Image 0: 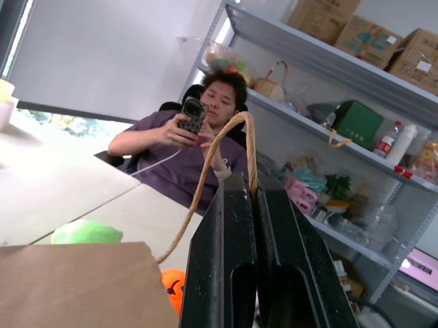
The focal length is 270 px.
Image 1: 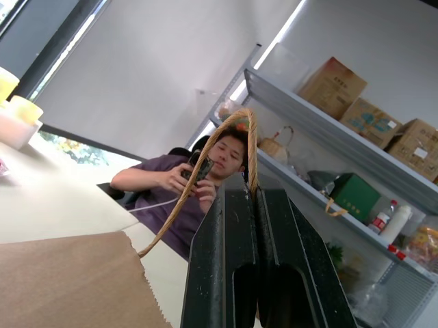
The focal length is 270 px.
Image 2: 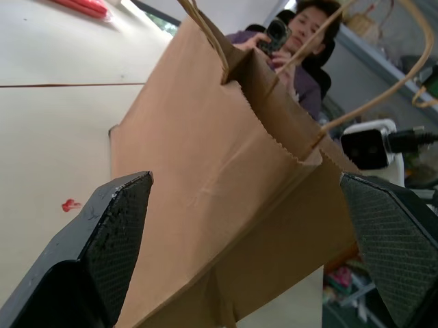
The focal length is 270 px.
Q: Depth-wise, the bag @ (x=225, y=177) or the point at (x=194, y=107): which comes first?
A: the bag @ (x=225, y=177)
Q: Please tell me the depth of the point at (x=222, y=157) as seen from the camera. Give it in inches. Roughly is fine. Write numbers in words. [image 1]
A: forty-three inches
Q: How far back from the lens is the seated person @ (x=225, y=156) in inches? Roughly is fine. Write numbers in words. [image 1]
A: forty-three inches
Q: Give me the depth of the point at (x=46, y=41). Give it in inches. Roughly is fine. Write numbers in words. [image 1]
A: thirty-three inches
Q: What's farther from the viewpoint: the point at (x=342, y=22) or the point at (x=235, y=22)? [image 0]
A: the point at (x=235, y=22)
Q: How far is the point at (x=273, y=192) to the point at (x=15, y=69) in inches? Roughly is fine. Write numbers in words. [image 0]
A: forty inches
